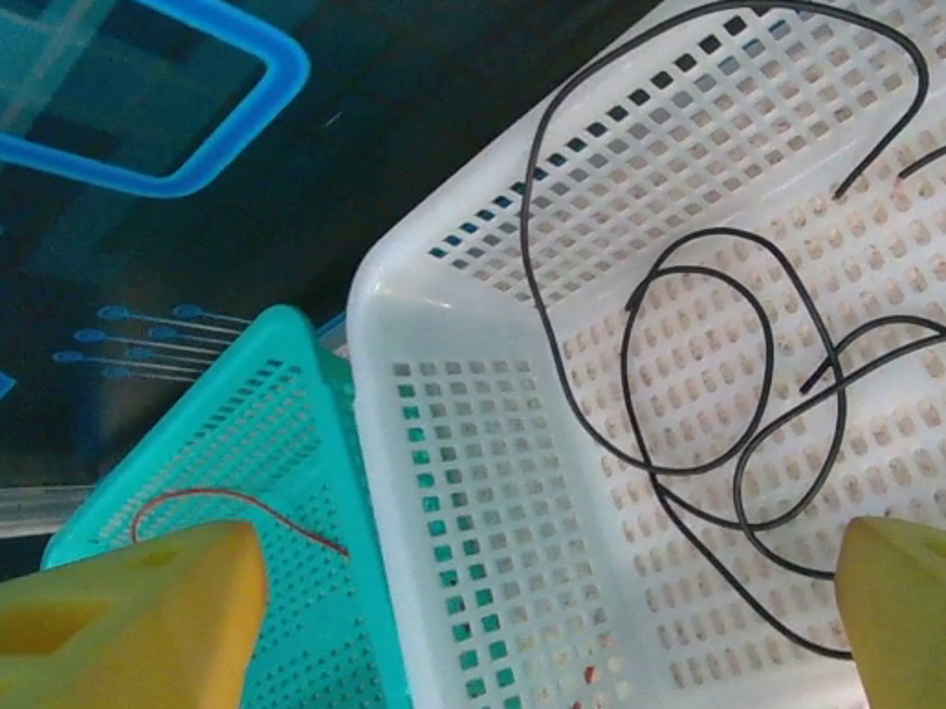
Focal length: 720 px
Operator: Give me the side offset to the teal basket at (244, 414), measured from the fingertips. Give it in cm. Leave out the unit. Positive means right.
Robot: -17.9
Operator: how far is the white basket at (428, 396) off the gripper centerline, left or right, in cm? Leave out the unit. Positive means right.
Robot: -5.2
Operator: How far ahead of the fingertips, along the approach axis, is the teal basket at (244, 414), in cm? Leave out the unit.
Robot: 28.4
Operator: From where this photo was taken, how far away is the white basket at (428, 396), in cm? Leave out the unit.
Robot: 32.5
